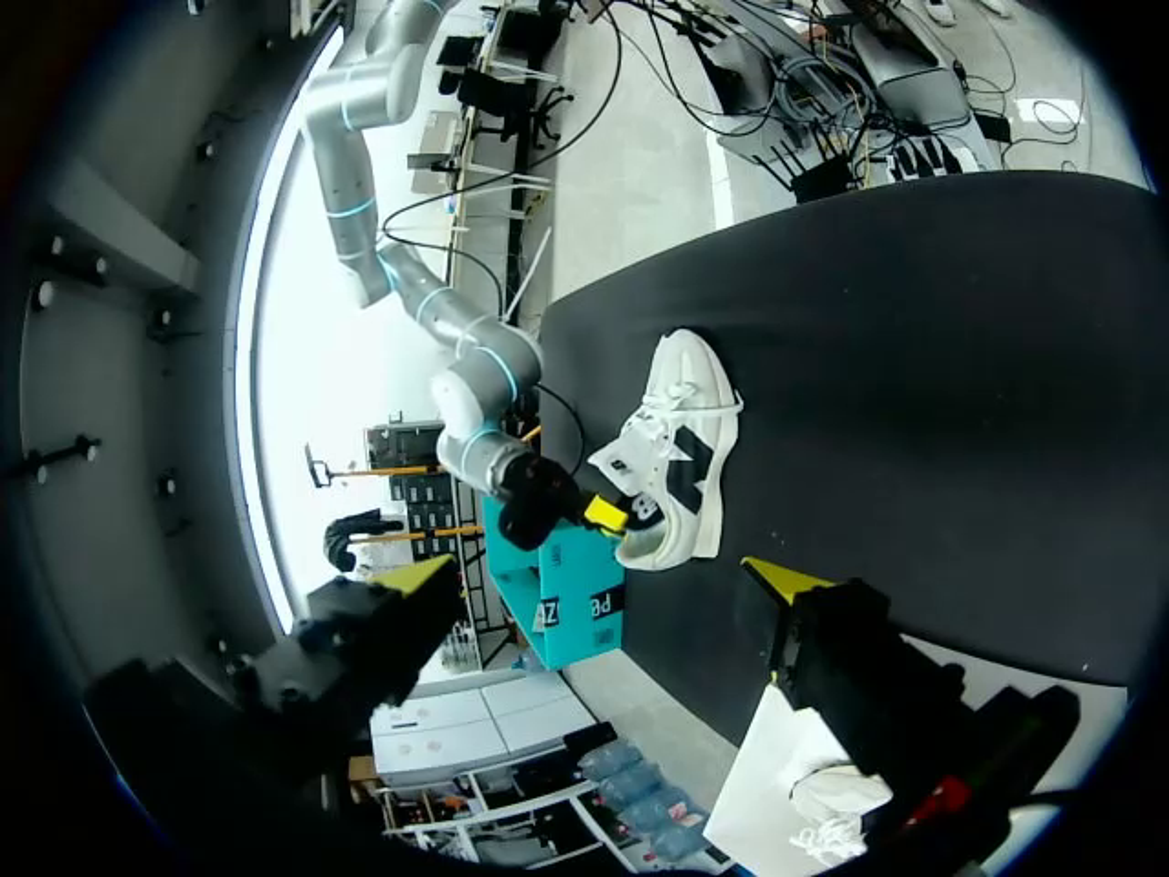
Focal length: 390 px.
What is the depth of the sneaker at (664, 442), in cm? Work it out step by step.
Actual size ≈ 27.9 cm
Endpoints: (644, 568), (683, 330)
Size in the image = √((683 - 644)² + (568 - 330)²) = 241 px
Depth = focal length × actual size / size in the image = 390 × 27.9 / 241 = 45.1 cm
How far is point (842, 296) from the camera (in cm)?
28.4
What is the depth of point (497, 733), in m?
2.292
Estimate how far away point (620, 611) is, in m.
0.654
